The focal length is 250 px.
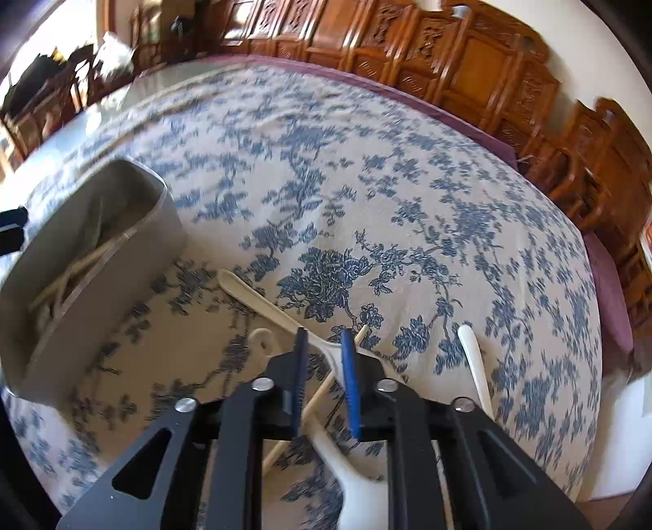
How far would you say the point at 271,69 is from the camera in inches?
18.56

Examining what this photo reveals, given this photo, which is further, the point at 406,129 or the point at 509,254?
the point at 406,129

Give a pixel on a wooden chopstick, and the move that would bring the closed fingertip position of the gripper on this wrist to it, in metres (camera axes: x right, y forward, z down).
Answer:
(324, 385), offset (-0.001, 0.015, 0.031)

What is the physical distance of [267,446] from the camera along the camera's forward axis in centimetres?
11.9

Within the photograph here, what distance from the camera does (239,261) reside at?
0.596ft

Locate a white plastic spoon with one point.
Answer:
(351, 473)

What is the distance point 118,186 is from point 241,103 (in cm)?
26.6

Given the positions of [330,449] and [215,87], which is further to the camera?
[215,87]

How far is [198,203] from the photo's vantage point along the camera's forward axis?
206 mm

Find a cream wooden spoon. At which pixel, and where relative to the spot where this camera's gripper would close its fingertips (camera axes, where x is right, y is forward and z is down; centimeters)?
(261, 302), offset (-4.4, 3.7, -1.8)

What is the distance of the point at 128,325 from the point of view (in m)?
0.141

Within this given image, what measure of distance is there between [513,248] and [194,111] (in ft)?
1.673

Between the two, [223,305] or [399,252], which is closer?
[223,305]

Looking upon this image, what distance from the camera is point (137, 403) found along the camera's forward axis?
0.116 m

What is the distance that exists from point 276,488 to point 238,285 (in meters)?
0.139

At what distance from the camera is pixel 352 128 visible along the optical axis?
0.319 metres

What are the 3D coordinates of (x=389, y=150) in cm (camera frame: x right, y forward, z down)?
(8.8, 30.0, -16.7)

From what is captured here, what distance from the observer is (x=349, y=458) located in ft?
0.403

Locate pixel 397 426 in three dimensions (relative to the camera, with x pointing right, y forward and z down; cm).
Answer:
(2.1, 6.1, 4.4)

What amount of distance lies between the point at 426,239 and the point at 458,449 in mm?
199
